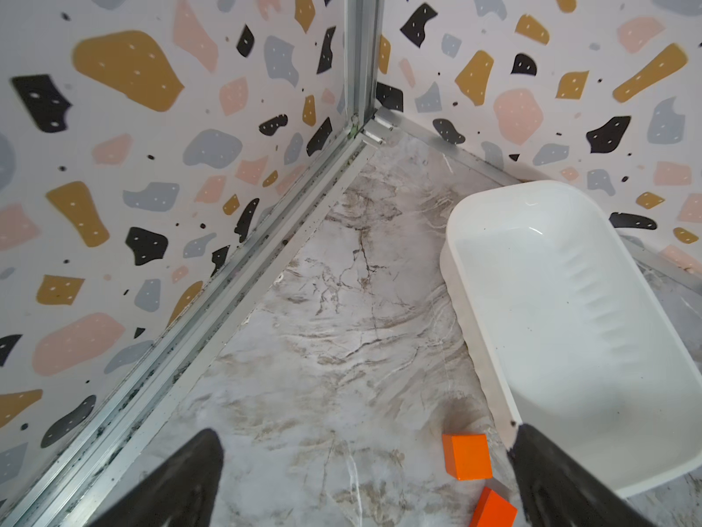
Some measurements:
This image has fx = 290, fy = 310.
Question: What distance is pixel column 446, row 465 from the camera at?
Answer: 0.243 m

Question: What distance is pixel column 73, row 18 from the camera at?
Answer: 0.164 m

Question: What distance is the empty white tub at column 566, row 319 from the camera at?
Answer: 0.296 m

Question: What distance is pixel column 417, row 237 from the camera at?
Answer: 0.334 m

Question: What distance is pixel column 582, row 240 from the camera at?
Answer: 0.294 m

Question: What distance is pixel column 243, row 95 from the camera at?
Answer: 0.271 m

